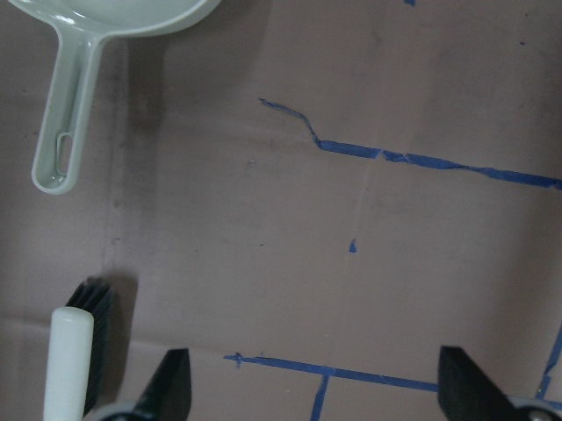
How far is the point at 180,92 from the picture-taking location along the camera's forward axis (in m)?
0.384

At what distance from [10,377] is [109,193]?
249mm

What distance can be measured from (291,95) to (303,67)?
27 millimetres

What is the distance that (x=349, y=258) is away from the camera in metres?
0.417

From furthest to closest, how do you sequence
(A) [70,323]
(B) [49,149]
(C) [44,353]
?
(C) [44,353], (A) [70,323], (B) [49,149]

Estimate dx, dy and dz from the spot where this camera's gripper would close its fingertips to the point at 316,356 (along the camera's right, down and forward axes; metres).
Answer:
(0.025, 0.100, 0.282)

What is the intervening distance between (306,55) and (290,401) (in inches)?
14.33

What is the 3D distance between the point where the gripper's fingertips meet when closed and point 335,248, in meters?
0.259

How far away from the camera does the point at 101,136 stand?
0.395 meters

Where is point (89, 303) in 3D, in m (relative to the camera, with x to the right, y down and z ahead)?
(-0.188, 0.091, 0.395)

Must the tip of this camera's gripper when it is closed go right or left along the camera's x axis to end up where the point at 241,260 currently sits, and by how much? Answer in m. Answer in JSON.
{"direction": "left", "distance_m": 0.054}

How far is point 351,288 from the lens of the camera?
424 millimetres

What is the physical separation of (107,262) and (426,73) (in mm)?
364

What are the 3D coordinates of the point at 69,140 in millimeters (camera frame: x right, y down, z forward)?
(-170, -56, 325)

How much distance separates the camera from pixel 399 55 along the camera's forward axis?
1.221ft

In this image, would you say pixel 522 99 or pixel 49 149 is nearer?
pixel 49 149

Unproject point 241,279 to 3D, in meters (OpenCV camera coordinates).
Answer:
(-0.043, 0.072, 0.424)

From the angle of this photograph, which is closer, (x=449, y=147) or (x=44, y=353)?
(x=449, y=147)

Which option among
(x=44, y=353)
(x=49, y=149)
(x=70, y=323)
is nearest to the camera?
(x=49, y=149)

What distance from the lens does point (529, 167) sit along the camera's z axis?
39.1 centimetres

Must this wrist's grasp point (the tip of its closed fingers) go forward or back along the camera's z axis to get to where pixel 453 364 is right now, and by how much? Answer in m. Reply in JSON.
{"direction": "back", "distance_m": 0.027}

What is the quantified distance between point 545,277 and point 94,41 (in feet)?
1.546

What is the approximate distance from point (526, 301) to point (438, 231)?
0.124 metres

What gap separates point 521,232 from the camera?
0.408 metres

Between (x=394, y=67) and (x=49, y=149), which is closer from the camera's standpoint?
(x=49, y=149)

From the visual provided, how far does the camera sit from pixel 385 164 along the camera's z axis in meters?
0.395

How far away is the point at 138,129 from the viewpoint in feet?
1.287
